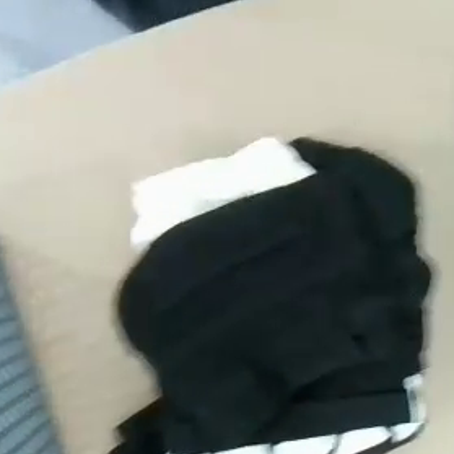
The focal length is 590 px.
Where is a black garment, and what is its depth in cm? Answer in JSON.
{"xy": [272, 313], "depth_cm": 40.2}
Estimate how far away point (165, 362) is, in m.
0.431
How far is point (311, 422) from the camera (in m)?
0.443
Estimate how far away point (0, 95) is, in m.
0.502
